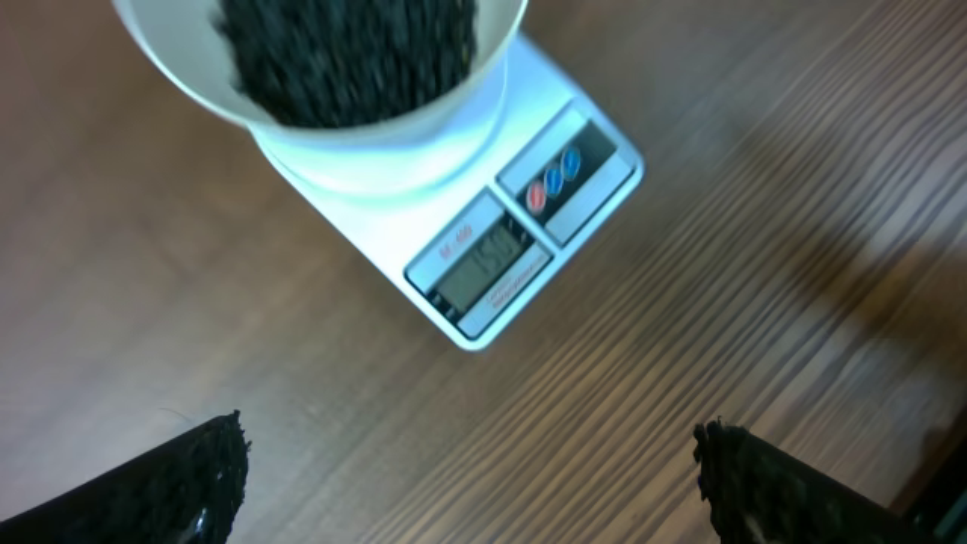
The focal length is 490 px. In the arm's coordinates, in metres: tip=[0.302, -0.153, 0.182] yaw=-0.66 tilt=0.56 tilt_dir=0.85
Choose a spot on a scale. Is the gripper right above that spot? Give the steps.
Scale: at (472, 206)
Spot straight below the gripper: (469, 366)
Offset right in the picture ≈ 0.000 m
Offset up in the picture ≈ 0.088 m
Picture right, in the arm's axes = (cos(yaw), sin(yaw)) = (cos(-0.66), sin(-0.66)) = (0.790, -0.613)
Picture up, in the arm's axes = (-sin(yaw), cos(yaw)) = (0.613, 0.790)
Move = offset right × picture right + offset up × picture up = 0.000 × (0.790, -0.613) + 0.088 × (0.613, 0.790) = (0.054, 0.070) m
Target = tip + move = (0.302, -0.153) + (0.054, 0.070) = (0.356, -0.083) m
Length of the move = √(0.054² + 0.070²) = 0.088 m
Lined up (within 0.02 m)? 0.088 ≥ 0.02, so no
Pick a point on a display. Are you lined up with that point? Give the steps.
Display: at (488, 259)
Spot straight below the gripper: (469, 366)
Offset right in the picture ≈ 0.010 m
Offset up in the picture ≈ 0.059 m
Picture right, in the arm's axes = (cos(yaw), sin(yaw)) = (cos(-0.66), sin(-0.66)) = (0.790, -0.613)
Picture up, in the arm's axes = (-sin(yaw), cos(yaw)) = (0.613, 0.790)
Move = offset right × picture right + offset up × picture up = 0.010 × (0.790, -0.613) + 0.059 × (0.613, 0.790) = (0.044, 0.040) m
Target = tip + move = (0.302, -0.153) + (0.044, 0.040) = (0.346, -0.113) m
Length of the move = √(0.044² + 0.040²) = 0.059 m
Lined up (within 0.02 m)? 0.059 ≥ 0.02, so no
